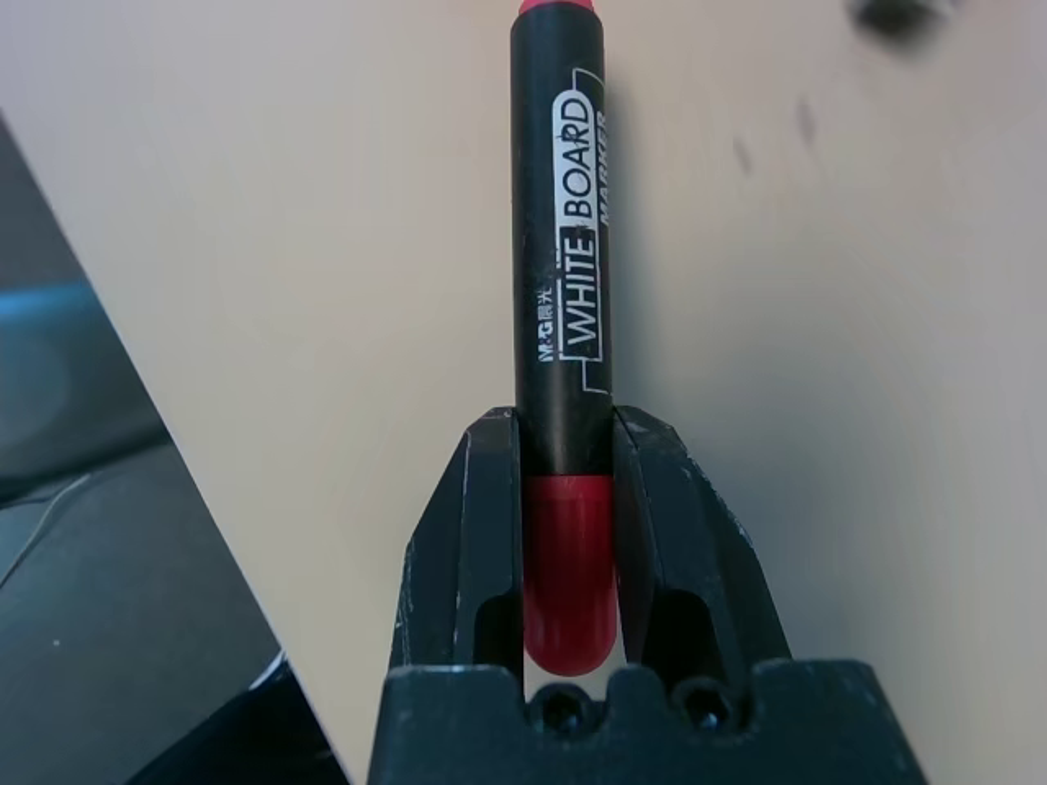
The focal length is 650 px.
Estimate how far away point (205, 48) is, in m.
0.150
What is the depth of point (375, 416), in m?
0.152
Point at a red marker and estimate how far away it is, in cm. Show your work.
Location: (561, 303)
Endpoints: (516, 338), (609, 336)
Size in the image = sqrt((609 - 516)**2 + (338 - 336)**2) = 93 px
Real size ~ 1.8 cm
Distance = focal length * real size / size in the image = 650 * 1.8 / 93 = 12.6 cm
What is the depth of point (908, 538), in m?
0.150
